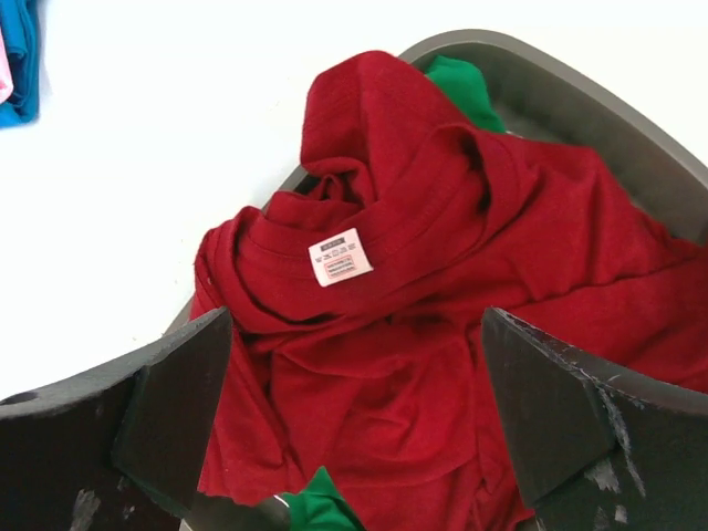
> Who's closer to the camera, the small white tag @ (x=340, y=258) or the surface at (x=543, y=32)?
The small white tag @ (x=340, y=258).
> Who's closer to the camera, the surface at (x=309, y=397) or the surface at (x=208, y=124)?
The surface at (x=309, y=397).
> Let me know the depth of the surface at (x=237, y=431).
0.235 meters.
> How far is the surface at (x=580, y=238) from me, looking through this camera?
0.258 meters.
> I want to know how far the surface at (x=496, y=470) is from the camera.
0.266 meters.
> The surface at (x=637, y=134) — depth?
0.247 meters.
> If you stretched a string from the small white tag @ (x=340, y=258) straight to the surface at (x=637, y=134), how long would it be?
0.184 meters.
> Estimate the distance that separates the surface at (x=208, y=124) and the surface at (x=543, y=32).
0.258 meters.
